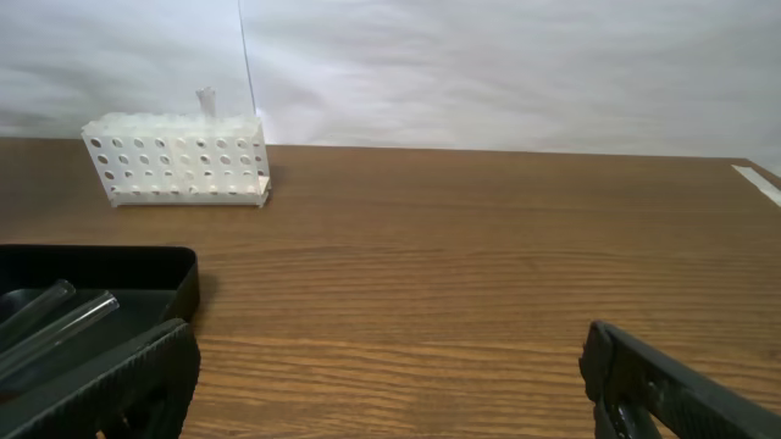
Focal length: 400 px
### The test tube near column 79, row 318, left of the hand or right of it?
left

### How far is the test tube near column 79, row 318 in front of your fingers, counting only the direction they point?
129 millimeters

